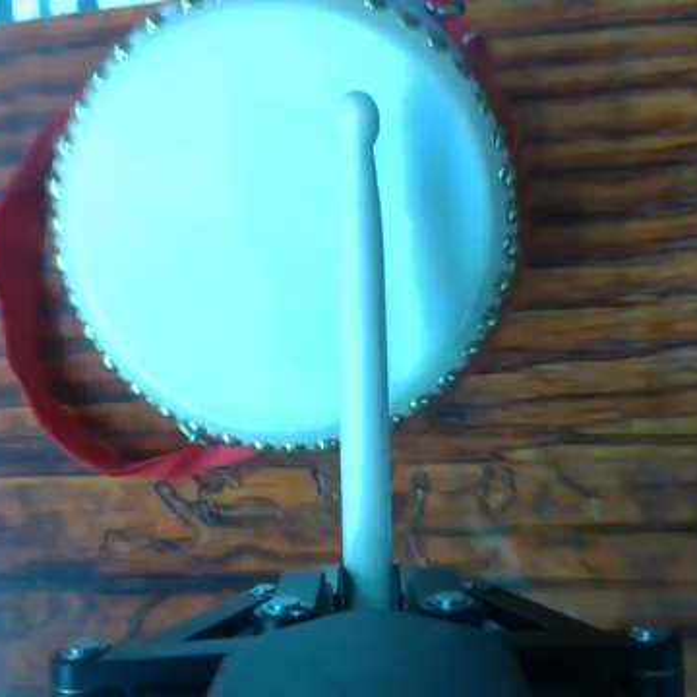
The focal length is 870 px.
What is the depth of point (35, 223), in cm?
41.5
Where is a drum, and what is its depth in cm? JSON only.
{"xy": [194, 177], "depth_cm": 29.7}
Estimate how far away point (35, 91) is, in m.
0.408
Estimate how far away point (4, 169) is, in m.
0.414
